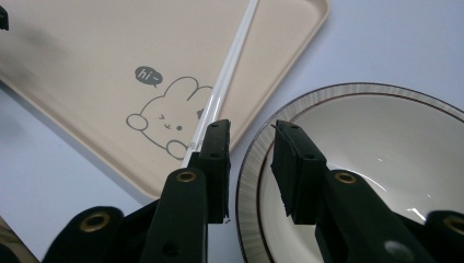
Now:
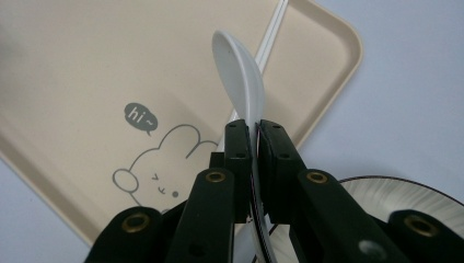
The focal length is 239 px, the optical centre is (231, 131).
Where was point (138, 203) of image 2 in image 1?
[148, 137]
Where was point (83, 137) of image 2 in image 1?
[102, 94]
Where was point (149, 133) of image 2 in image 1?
[155, 86]
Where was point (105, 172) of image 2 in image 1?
[120, 117]
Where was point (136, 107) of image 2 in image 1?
[144, 69]
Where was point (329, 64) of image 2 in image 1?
[303, 21]
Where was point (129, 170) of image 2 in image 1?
[140, 114]
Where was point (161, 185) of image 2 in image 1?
[167, 123]
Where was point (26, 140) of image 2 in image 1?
[57, 101]
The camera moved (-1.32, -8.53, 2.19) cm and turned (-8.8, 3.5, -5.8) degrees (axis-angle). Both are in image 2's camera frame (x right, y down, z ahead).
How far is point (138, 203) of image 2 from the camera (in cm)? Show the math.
Same point in image 1: (148, 137)
Lens distortion: small
Without the rotation = (148, 137) rotated by (8.8, -3.5, 5.8) degrees = (132, 90)
Disparity in y = 90 - 203 = -113 px
Pixels from centre = 90 - 131 = -41 px
Depth = (focal length * move down - pixels from centre * move ahead) / disparity = (239 * (-8.53) - (-41) * 2.19) / (-113) = (-2038.67 - (-89.79)) / (-113) = -1948.88 / (-113) = 17.2 cm
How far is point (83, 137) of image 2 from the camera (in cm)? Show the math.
Same point in image 1: (102, 94)
Lens distortion: small
Without the rotation = (102, 94) rotated by (8.8, -3.5, 5.8) degrees = (83, 38)
Disparity in y = 38 - 137 = -99 px
Pixels from centre = 38 - 131 = -93 px
Depth = (focal length * move down - pixels from centre * move ahead) / disparity = (239 * (-8.53) - (-93) * 2.19) / (-99) = (-2038.67 - (-203.67)) / (-99) = -1835 / (-99) = 18.5 cm
